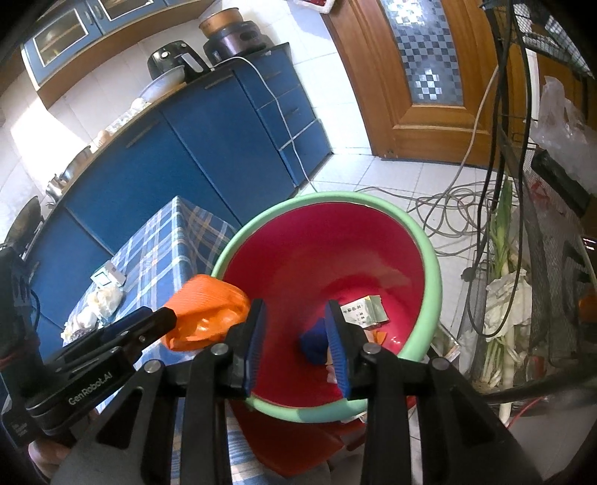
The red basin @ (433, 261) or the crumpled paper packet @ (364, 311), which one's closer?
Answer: the red basin
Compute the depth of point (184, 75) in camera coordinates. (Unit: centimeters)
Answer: 63.6 centimeters
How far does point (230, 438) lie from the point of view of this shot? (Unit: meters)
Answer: 0.113 meters
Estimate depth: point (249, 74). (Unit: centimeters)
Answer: 80.6 centimeters
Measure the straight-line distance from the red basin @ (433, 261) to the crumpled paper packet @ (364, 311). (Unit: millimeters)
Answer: 250 millimeters
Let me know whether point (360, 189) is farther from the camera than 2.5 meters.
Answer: no
